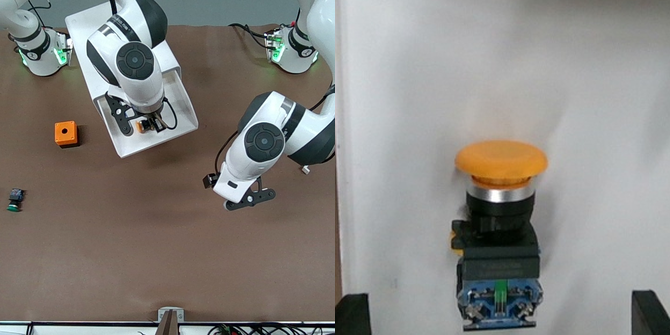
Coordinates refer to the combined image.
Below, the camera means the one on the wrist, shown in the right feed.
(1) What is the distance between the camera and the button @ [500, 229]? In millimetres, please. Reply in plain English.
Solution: From the lens, the button @ [500, 229] is about 189 millimetres away.
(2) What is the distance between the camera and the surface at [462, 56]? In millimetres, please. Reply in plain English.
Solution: From the lens, the surface at [462, 56] is about 188 millimetres away.
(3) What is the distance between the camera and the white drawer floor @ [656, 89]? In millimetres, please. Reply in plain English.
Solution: From the lens, the white drawer floor @ [656, 89] is about 201 millimetres away.
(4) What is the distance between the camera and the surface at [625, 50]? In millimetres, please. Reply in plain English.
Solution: From the lens, the surface at [625, 50] is about 194 millimetres away.
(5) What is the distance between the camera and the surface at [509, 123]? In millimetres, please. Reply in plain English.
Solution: From the lens, the surface at [509, 123] is about 200 millimetres away.
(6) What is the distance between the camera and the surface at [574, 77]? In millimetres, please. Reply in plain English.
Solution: From the lens, the surface at [574, 77] is about 196 millimetres away.
